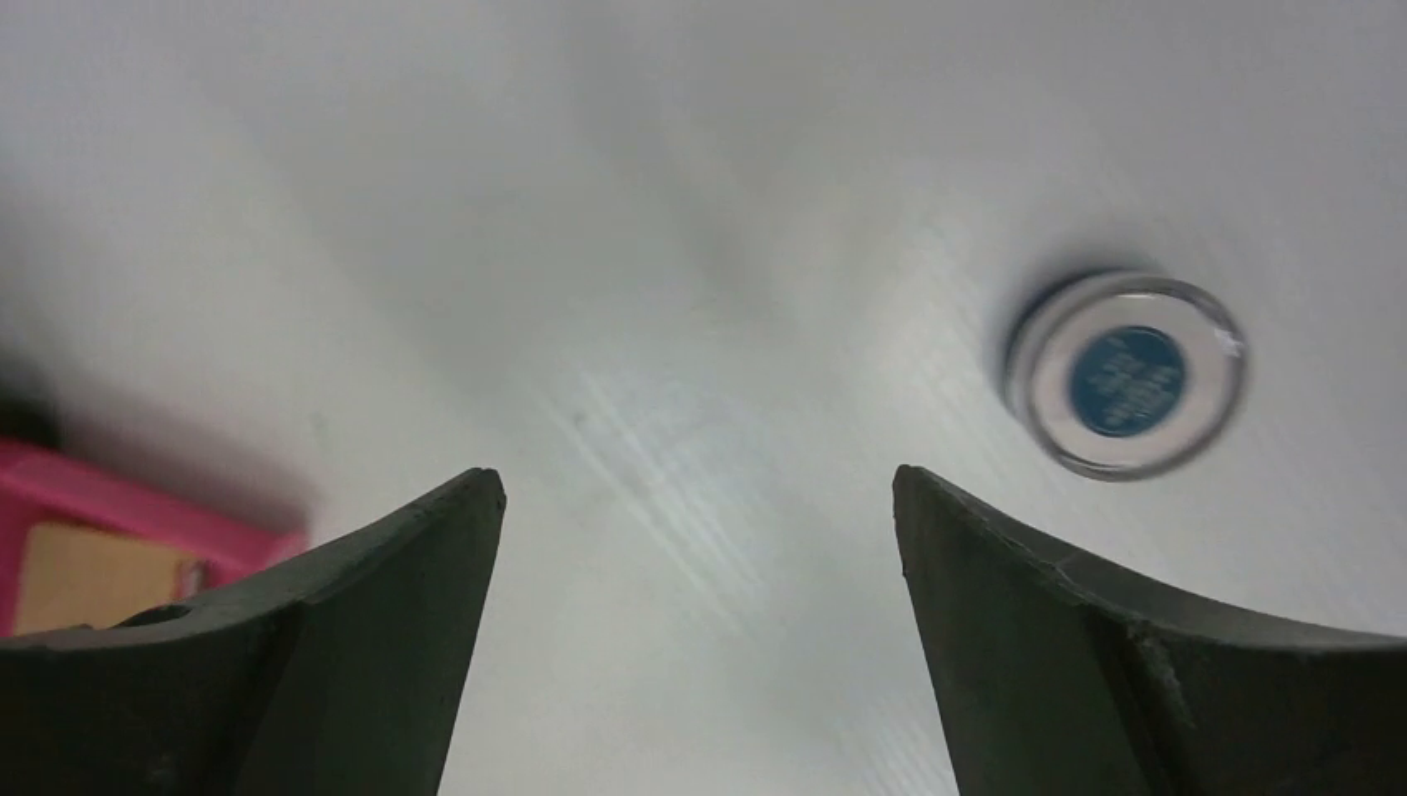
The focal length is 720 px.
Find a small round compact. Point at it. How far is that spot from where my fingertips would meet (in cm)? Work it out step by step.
Where the fingertips would meet: at (692, 481), depth: about 15.0 cm
Small round compact: at (1125, 355), depth: about 21.3 cm
Ahead = object depth - fingertip depth = 21.3 - 15.0 = 6.3 cm
Right of the fingertips: about 12.9 cm
Down from the fingertips: about -3.0 cm
Total distance = sqrt(ahead^2 + right^2 + down^2) = sqrt(6.3^2 + 12.9^2 + (-3.0)^2) = 14.7 cm
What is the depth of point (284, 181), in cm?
25.1
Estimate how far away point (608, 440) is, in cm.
26.5
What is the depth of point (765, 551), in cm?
27.1
